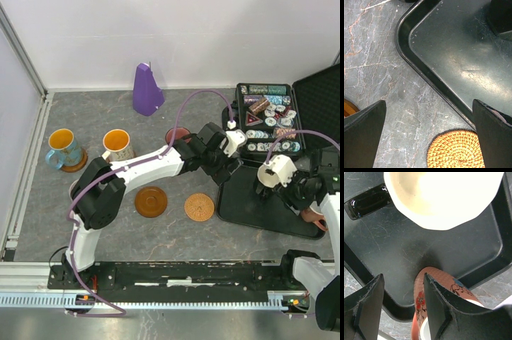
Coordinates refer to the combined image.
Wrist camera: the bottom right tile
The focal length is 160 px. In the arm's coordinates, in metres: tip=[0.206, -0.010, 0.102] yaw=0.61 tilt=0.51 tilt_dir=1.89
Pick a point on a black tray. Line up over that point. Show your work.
Black tray: at (397, 244)
Going straight down, the gripper lands at: (394, 245)
Gap right in the picture ≈ 0.005 m
Gap up in the picture ≈ 0.002 m
Picture right, in the arm's axes = (cos(yaw), sin(yaw)) = (cos(0.61), sin(0.61)) = (0.820, 0.573)
Picture up, in the arm's axes = (-sin(yaw), cos(yaw)) = (-0.573, 0.820)
Move = gap right · picture right + gap up · picture up = 0.005 · (0.820, 0.573) + 0.002 · (-0.573, 0.820) = (0.003, 0.005) m
Goal = tip + move = (0.206, -0.010) + (0.003, 0.005) = (0.209, -0.005) m
Distance to move = √(0.003² + 0.005²) = 0.006 m
Lined up already (within 0.02 m)? 0.006 < 0.02, so yes
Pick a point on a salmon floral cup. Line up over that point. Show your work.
Salmon floral cup: at (419, 299)
Going straight down, the gripper lands at: (394, 245)
Gap right in the picture ≈ 0.024 m
Gap up in the picture ≈ -0.049 m
Picture right, in the arm's axes = (cos(yaw), sin(yaw)) = (cos(0.61), sin(0.61)) = (0.820, 0.573)
Picture up, in the arm's axes = (-sin(yaw), cos(yaw)) = (-0.573, 0.820)
Move = gap right · picture right + gap up · picture up = 0.024 · (0.820, 0.573) + (-0.049) · (-0.573, 0.820) = (0.048, -0.026) m
Goal = tip + move = (0.206, -0.010) + (0.048, -0.026) = (0.254, -0.036) m
Distance to move = √(0.048² + (-0.026)²) = 0.055 m
Lined up already (within 0.02 m)? 0.055 ≥ 0.02, so no
